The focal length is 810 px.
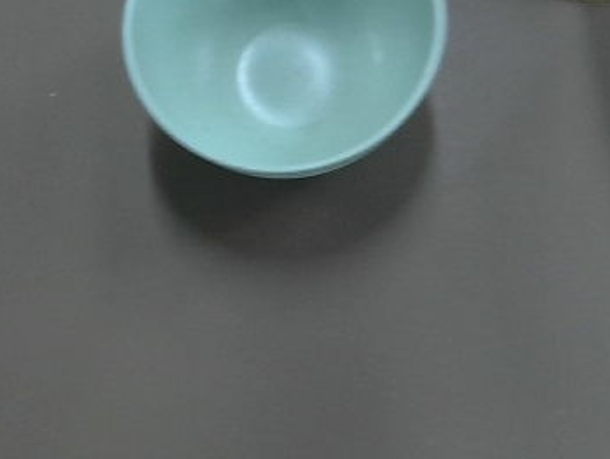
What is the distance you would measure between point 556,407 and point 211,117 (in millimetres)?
198

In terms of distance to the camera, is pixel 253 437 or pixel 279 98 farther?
pixel 279 98

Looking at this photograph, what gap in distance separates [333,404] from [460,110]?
5.79 inches

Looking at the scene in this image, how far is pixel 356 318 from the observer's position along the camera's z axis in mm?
359

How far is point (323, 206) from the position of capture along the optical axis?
37.3cm

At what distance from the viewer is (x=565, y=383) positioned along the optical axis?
1.133 ft

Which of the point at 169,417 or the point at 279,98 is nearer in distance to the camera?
the point at 169,417

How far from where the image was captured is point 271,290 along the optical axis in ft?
1.20

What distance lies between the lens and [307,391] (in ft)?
1.16

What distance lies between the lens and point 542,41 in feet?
1.26

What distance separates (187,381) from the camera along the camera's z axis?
1.178ft

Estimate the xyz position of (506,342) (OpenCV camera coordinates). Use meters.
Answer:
(0.087, 0.049, 0.351)

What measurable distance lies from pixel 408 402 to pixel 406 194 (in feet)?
0.31

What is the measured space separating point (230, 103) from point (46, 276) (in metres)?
0.12

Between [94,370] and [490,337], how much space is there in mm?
177

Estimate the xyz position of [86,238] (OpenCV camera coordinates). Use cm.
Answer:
(-10.4, 0.4, 37.9)

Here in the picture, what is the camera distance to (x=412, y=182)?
37.2 cm

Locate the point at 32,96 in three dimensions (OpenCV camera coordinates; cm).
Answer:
(-13.6, -6.6, 39.9)

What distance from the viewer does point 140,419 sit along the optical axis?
35.7 cm

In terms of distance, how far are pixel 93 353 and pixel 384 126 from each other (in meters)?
0.17

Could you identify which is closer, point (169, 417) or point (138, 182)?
point (169, 417)
